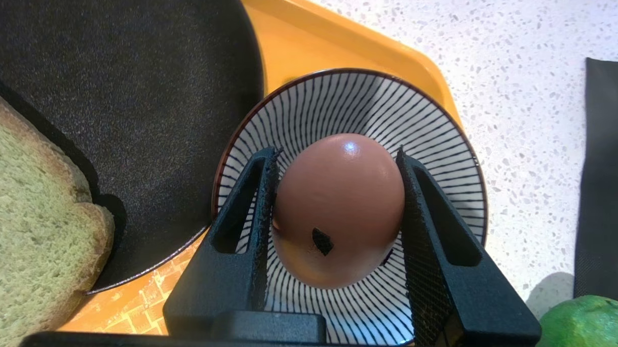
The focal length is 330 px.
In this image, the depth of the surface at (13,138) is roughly 12.8 centimetres.
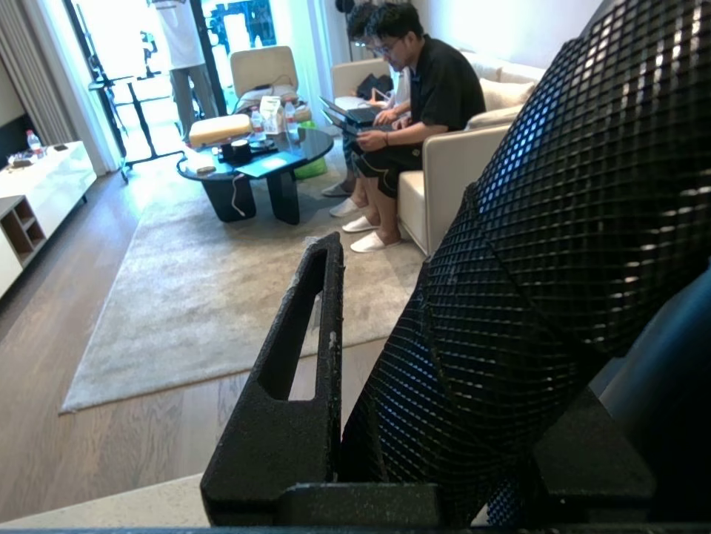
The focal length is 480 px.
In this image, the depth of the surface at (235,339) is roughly 201.3 centimetres.
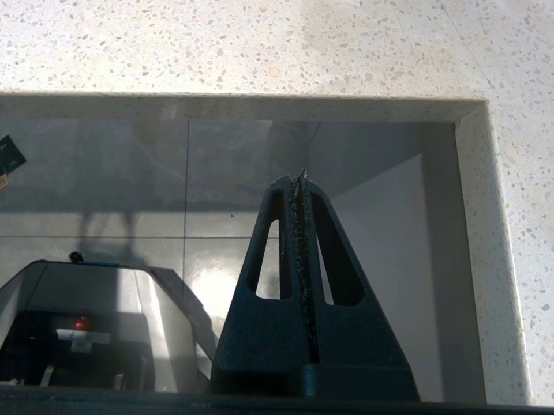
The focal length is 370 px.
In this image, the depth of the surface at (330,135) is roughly 76.0 centimetres.
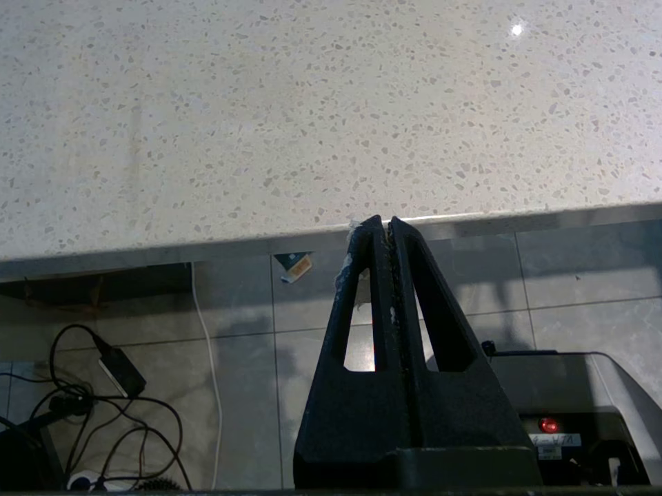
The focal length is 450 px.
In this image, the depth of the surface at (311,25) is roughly 27.0 centimetres.
